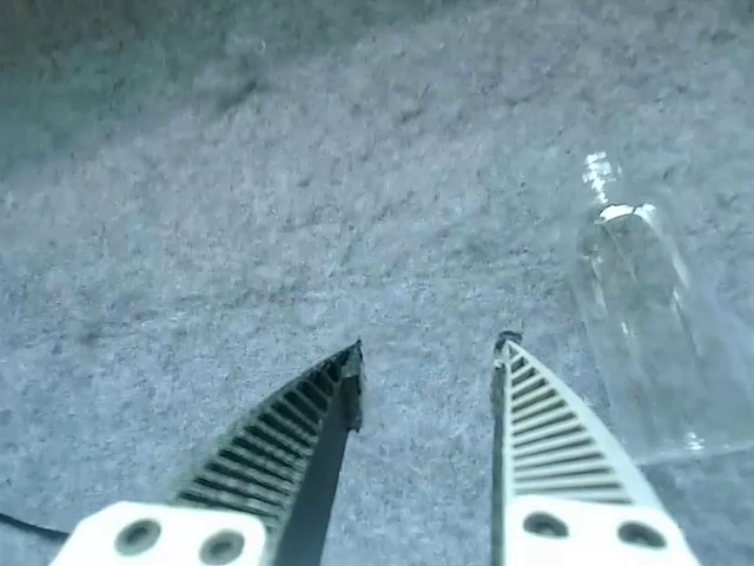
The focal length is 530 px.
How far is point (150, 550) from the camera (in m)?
0.073
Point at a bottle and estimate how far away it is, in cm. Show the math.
Location: (672, 368)
Opposite edges: (616, 166), (696, 456)
Span in the image = sqrt((696 - 616)^2 + (456 - 166)^2) = 301 px
Physical span: about 11.5 cm
Depth = focal length * physical span / span in the image = 530 * 11.5 / 301 = 20.2 cm
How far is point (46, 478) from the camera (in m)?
0.224
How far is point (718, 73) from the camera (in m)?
0.229
